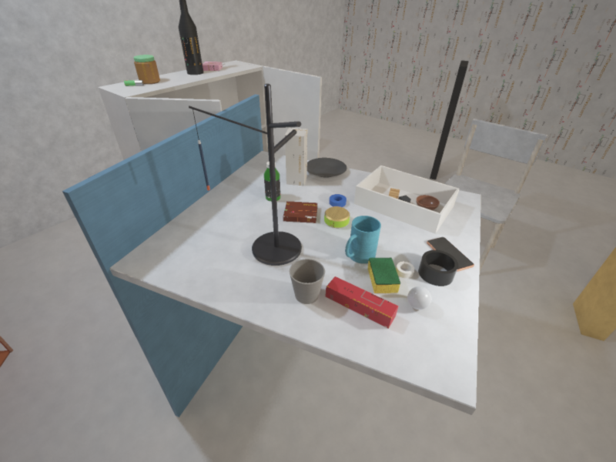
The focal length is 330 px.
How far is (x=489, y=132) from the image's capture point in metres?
2.104

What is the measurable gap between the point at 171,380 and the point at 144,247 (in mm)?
659

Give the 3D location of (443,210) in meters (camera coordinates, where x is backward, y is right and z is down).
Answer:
(-1.052, 0.429, -0.064)

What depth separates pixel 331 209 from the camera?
112.2 centimetres

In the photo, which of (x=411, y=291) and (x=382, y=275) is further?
(x=382, y=275)

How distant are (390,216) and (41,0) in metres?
2.506

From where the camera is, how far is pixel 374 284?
33.99 inches

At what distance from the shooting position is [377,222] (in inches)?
36.97

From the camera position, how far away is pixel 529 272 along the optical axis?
224.0 centimetres

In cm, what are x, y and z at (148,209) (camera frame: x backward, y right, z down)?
(-101.1, -48.5, -6.7)

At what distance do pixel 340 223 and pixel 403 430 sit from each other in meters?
1.013

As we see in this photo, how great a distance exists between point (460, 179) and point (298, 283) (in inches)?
75.80

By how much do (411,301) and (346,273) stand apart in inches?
7.62

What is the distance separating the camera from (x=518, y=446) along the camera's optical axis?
4.610 feet

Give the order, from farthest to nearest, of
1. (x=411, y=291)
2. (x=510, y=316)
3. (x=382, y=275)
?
(x=510, y=316), (x=382, y=275), (x=411, y=291)

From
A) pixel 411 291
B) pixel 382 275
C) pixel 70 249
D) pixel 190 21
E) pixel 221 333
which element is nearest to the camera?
pixel 411 291

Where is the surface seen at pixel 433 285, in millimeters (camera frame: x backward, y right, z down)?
(-897, 340, 146)

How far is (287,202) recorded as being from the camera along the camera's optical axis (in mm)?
1175

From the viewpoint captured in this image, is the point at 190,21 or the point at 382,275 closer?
the point at 382,275

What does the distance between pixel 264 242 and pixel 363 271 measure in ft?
1.015

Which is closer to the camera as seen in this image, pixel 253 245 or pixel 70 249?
pixel 253 245

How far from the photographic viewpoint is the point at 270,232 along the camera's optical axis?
3.449 feet

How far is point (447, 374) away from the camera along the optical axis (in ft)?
2.285
